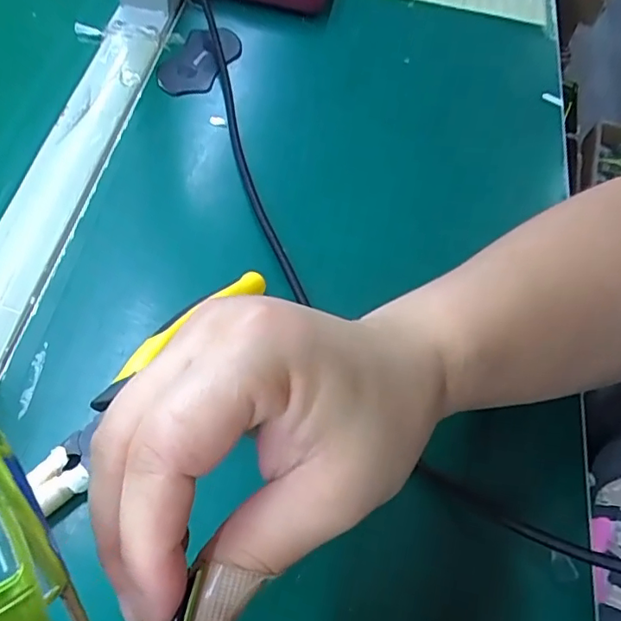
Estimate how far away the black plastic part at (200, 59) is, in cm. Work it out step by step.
Endpoints: (227, 28), (168, 94)
Real size ~ 6.4 cm
Size in pixels = sqrt((227 - 168)**2 + (94 - 28)**2) = 89 px
Focal length ~ 540 px
Depth = focal length * real size / size in pixels = 540 * 6.4 / 89 = 38.8 cm
